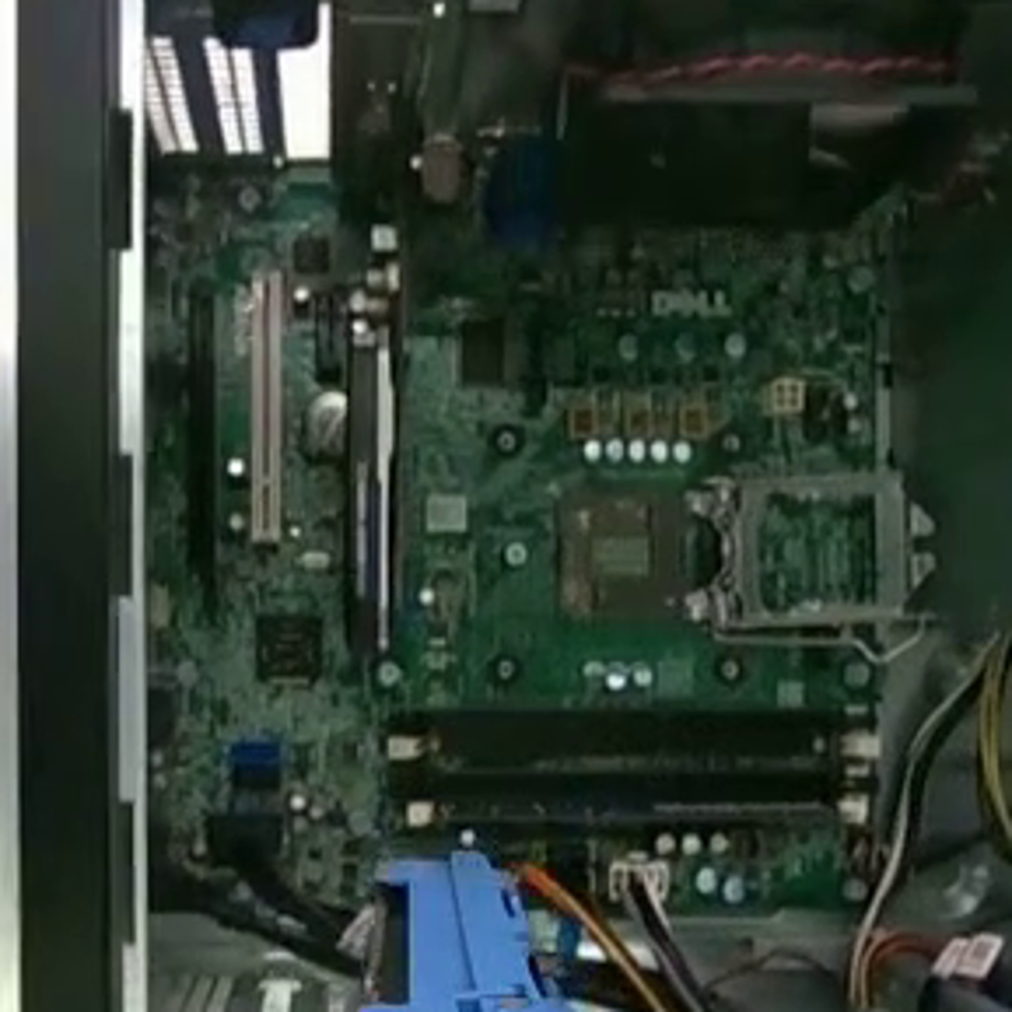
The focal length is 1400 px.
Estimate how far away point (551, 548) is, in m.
0.460
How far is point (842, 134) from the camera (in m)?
0.346
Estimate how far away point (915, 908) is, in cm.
47.4
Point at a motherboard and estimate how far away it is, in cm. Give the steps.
Location: (534, 534)
Endpoints: (516, 854), (533, 249)
Apparent span = √((533 − 516)² + (854 − 249)²) = 605 px
True span ≈ 19.9 cm
Distance from the camera = focal length × true span ÷ apparent span = 1400 × 19.9 ÷ 605 = 46.0 cm
